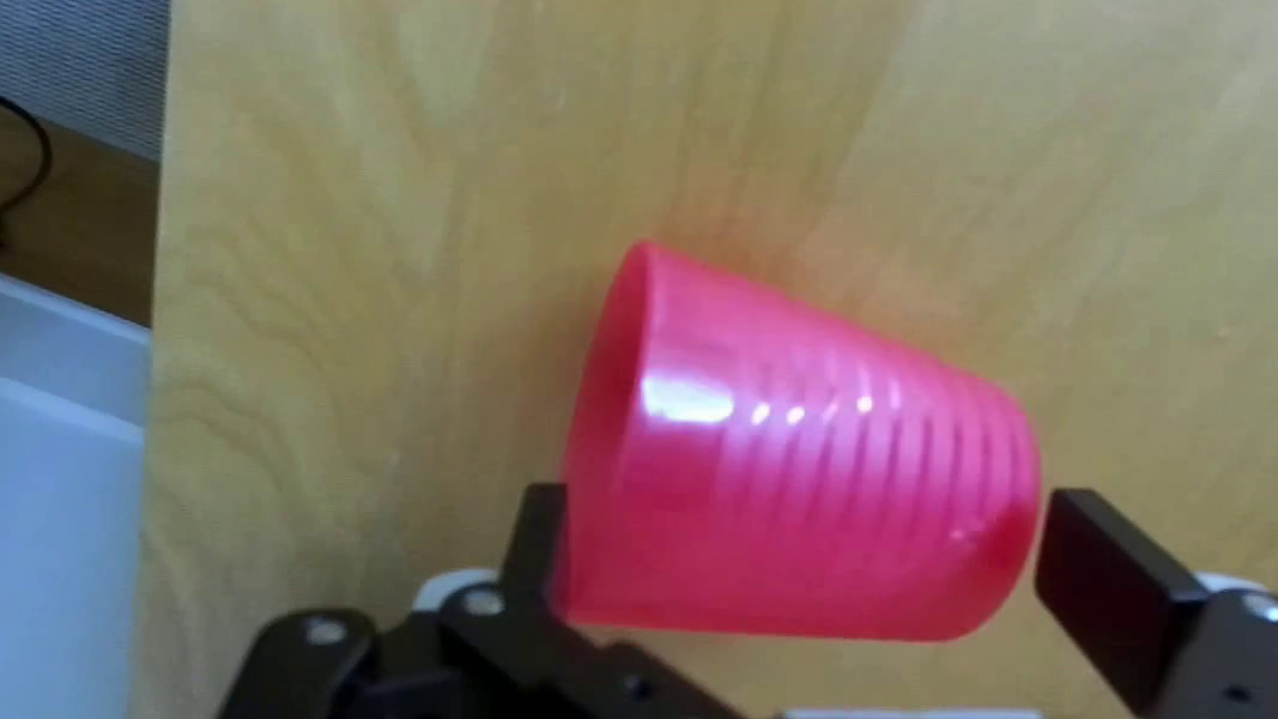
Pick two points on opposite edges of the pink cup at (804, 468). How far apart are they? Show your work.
Actual span ≈ 6.3 cm
Edge pixels: (781, 636), (826, 314)
Apparent span = √((826 - 781)² + (636 - 314)²) = 325 px
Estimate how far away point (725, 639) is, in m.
0.251
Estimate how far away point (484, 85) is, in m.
0.189
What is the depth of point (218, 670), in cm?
28.0
